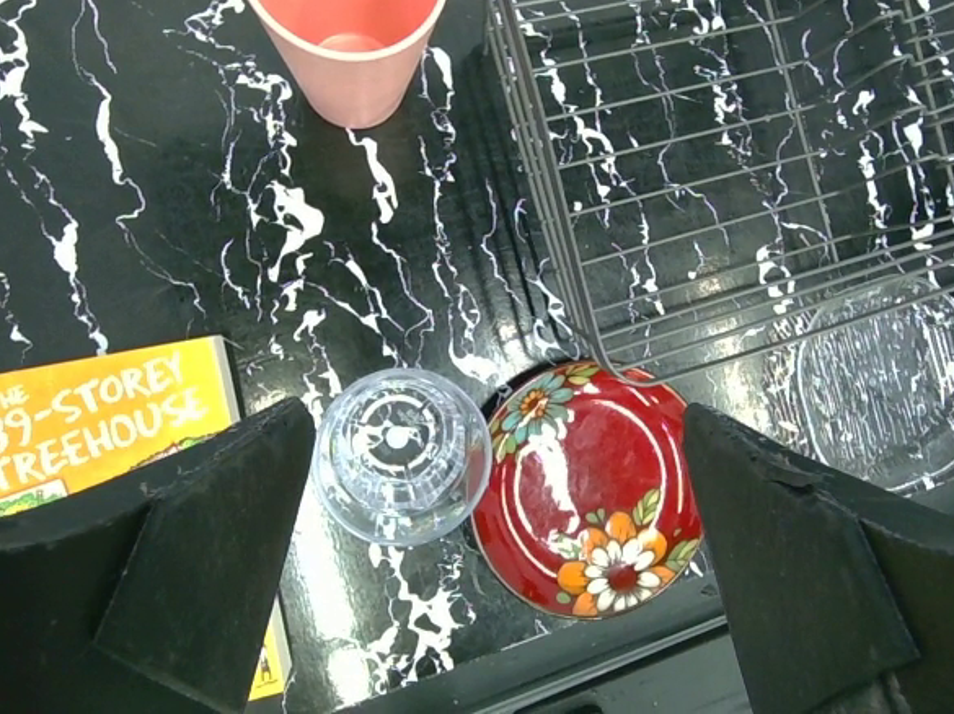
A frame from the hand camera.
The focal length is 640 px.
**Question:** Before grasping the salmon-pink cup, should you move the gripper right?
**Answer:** no

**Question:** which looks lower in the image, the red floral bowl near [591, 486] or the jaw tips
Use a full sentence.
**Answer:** The red floral bowl near [591, 486] is lower in the image.

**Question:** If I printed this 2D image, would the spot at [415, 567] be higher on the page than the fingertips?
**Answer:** No.

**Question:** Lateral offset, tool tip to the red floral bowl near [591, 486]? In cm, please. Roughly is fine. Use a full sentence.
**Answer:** The arm's lateral step to align the jaws with the red floral bowl is 5cm to the right.

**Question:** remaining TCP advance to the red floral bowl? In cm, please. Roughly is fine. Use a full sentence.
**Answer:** The approach-axis offset between the TCP and the red floral bowl is 10cm.

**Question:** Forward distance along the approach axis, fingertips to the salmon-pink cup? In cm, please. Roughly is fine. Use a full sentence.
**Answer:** Depth-wise, along the approach, the salmon-pink cup lies in front of the fingers by 28cm.

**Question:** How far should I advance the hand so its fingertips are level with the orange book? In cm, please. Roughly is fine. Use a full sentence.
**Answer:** The approach-axis offset between the TCP and the orange book is 9cm.

